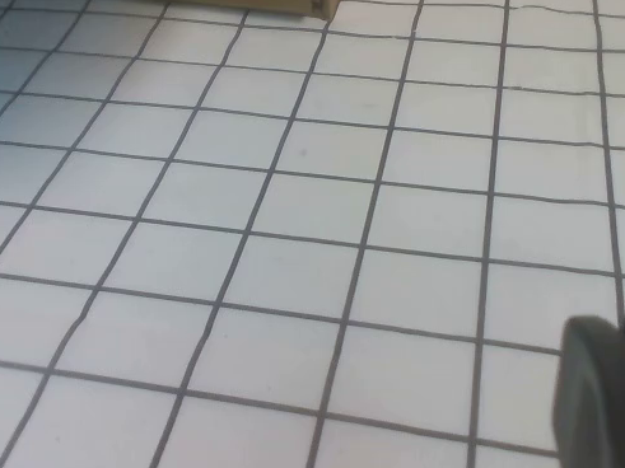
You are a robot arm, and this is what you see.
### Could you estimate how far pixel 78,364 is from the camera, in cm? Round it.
about 28 centimeters

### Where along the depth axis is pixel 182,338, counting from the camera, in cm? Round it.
about 29 centimeters

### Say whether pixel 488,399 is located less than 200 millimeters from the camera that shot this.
no

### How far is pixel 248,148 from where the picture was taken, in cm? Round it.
about 37 centimeters

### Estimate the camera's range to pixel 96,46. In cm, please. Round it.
about 45 centimeters

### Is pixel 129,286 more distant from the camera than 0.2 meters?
yes

